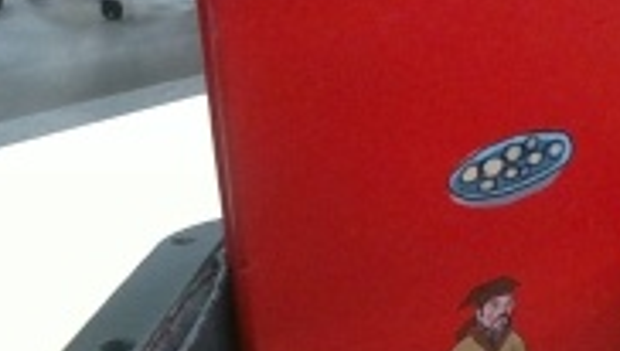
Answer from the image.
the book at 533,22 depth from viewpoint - 0.077m
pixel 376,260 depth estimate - 0.085m
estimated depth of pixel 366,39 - 0.074m
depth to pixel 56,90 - 1.831m
